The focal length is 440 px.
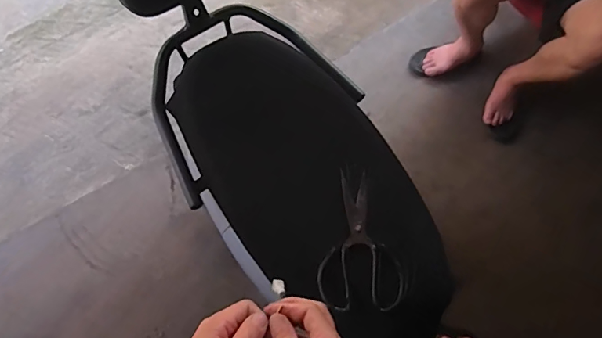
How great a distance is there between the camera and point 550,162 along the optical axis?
1.79 meters

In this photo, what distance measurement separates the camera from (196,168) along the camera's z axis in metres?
0.80

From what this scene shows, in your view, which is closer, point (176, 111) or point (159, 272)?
point (176, 111)

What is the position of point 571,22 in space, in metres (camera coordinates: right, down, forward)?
(0.809, -0.442, 1.348)

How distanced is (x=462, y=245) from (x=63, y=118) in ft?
5.17

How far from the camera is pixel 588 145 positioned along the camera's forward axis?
5.777ft

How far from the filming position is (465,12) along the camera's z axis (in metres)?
1.44

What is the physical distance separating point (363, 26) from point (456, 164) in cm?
71.0

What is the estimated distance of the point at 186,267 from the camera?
1.47 metres

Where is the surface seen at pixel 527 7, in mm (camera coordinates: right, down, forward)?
(951, -682, 1883)

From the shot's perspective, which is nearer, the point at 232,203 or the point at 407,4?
the point at 232,203

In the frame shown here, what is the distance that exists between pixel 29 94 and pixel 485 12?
5.887 ft

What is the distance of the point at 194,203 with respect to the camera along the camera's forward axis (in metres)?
0.78

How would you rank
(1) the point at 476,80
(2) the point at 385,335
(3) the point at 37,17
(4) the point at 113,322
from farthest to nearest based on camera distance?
(3) the point at 37,17
(1) the point at 476,80
(4) the point at 113,322
(2) the point at 385,335

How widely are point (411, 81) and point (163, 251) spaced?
45.17 inches

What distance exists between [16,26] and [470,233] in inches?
88.03

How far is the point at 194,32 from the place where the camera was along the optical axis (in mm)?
810

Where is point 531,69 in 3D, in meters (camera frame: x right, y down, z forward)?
(0.795, -0.346, 1.554)

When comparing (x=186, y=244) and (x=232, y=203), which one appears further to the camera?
(x=186, y=244)

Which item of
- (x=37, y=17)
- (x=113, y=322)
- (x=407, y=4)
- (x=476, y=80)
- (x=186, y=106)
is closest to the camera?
(x=186, y=106)

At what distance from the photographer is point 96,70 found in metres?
1.86

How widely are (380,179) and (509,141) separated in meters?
1.28

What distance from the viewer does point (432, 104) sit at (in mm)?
1749
